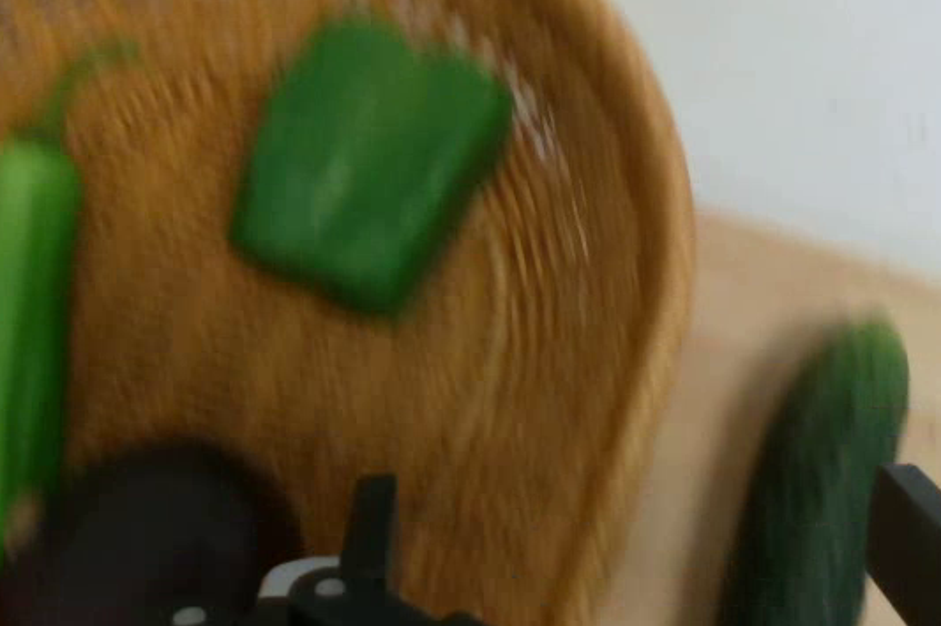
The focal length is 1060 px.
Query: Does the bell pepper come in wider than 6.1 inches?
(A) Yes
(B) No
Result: B
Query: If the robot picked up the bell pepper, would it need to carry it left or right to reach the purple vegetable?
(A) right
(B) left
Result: B
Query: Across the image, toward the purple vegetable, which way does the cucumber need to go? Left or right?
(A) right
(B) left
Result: B
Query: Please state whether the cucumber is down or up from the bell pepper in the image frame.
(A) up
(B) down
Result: B
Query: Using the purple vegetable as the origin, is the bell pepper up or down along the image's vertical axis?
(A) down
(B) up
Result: B
